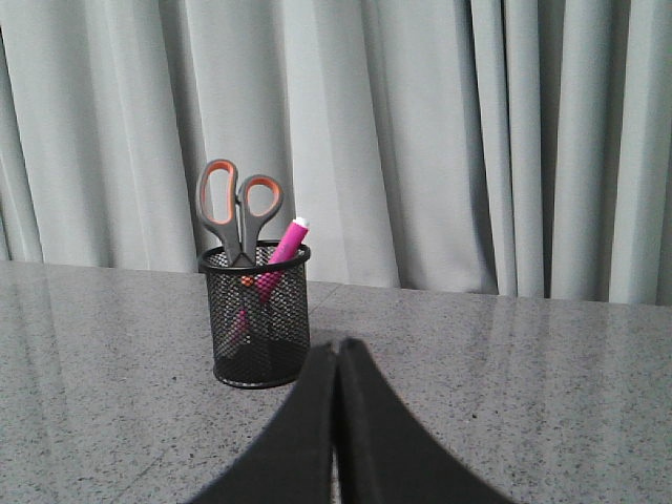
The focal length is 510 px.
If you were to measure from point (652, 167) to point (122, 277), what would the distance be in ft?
2.144

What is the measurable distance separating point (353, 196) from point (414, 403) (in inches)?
11.96

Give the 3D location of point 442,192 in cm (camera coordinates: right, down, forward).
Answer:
(12.3, -5.8, 61.6)

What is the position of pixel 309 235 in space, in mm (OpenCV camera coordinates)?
(-39, -7, 661)

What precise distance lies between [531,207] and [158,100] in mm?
485

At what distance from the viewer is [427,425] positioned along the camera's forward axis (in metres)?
0.342

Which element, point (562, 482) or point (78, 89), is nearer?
point (562, 482)

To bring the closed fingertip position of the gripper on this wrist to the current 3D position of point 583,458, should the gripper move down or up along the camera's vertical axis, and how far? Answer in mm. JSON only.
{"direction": "down", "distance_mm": 95}

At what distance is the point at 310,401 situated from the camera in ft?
0.283

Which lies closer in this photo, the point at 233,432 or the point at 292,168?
the point at 233,432

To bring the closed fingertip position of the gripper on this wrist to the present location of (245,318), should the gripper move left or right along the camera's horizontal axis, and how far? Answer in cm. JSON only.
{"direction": "left", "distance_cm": 7.4}

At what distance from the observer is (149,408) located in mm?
375

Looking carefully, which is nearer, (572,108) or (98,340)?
(98,340)

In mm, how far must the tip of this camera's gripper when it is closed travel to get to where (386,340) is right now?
369

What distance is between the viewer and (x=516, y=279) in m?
0.603

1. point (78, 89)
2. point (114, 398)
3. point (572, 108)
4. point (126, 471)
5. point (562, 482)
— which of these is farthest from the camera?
point (78, 89)

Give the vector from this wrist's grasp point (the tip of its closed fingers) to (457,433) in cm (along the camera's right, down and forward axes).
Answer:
(7.5, 9.1, 21.5)

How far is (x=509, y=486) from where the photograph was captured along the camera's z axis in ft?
0.926

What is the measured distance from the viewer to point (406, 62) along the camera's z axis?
59.5cm

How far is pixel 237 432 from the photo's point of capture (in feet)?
1.126

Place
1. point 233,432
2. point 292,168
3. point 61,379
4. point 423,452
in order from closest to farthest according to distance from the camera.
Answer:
point 423,452 < point 233,432 < point 61,379 < point 292,168

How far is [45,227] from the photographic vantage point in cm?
78.5

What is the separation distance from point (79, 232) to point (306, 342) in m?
0.507

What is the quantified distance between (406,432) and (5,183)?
0.884 m

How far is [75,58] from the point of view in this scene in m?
0.733

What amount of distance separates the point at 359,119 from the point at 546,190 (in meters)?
0.228

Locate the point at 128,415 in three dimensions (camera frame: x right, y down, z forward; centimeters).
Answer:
(-15.0, 12.3, 36.8)
